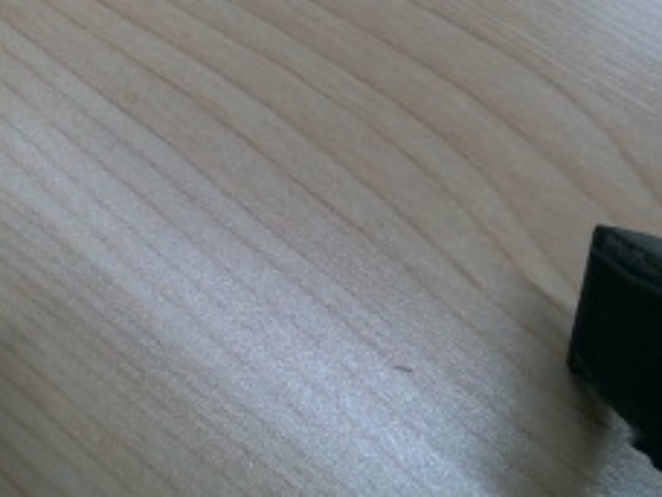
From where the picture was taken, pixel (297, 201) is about 4.4 inches away.
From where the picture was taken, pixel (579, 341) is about 4.1 inches away.
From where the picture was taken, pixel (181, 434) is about 3.7 inches away.
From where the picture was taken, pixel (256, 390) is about 3.8 inches away.
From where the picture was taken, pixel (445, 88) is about 5.0 inches away.
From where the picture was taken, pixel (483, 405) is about 4.0 inches away.
